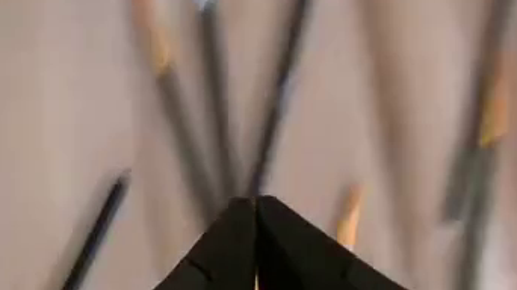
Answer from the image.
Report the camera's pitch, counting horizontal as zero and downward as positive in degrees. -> 77°
